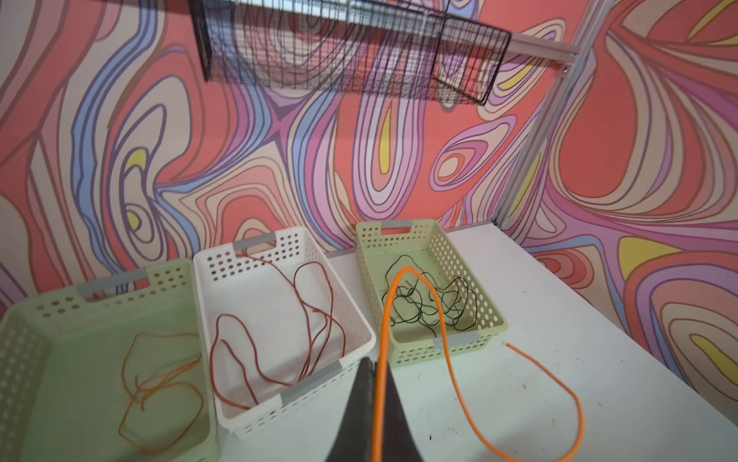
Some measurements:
Q: How far does the camera sit from the point at <474, 114>?
A: ~62.7 cm
Q: Can you tell me which is farther away, the point at <192, 49> or the point at <517, 121>?
A: the point at <517, 121>
Q: Which has more distance from the camera: the point at <106, 17> or the point at <431, 206>?
A: the point at <431, 206>
Q: What's the camera depth reading for the point at <307, 159>?
A: ~51.9 cm
Q: depth from camera for the point at <271, 368>
A: ~40.7 cm
Q: Please determine how far apart the point at <517, 121> and the point at <106, 17> are.
A: ~81.2 cm
